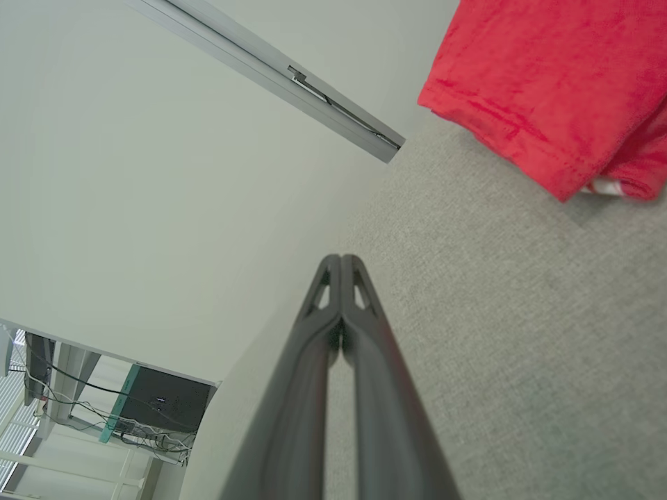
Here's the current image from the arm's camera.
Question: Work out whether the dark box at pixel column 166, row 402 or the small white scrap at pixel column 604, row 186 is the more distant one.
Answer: dark box

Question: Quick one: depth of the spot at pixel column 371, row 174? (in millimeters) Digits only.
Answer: 717

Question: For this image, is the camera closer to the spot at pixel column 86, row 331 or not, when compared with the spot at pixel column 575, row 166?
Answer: No.

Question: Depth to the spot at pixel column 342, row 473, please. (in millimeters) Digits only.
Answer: 216

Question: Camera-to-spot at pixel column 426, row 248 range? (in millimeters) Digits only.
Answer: 235

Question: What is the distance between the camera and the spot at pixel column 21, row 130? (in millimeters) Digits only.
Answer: 658

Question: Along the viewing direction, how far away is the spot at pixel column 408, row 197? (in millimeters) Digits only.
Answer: 294

